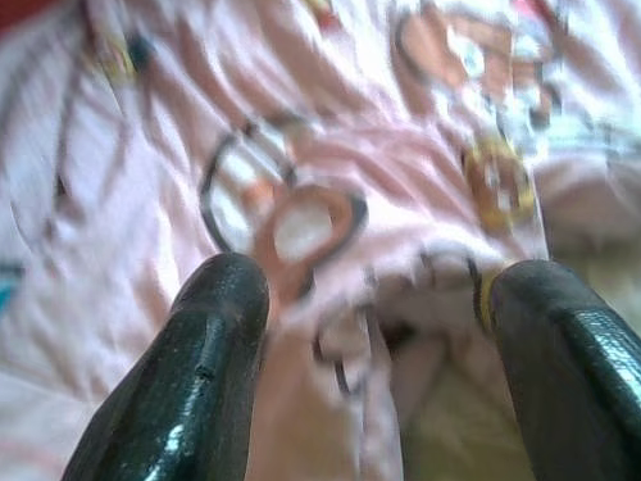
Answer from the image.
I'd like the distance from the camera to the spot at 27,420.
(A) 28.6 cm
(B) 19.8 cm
(A)
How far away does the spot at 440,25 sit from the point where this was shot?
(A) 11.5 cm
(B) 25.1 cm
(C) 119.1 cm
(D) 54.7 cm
(D)
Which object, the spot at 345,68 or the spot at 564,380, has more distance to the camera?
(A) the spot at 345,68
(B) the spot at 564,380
(A)
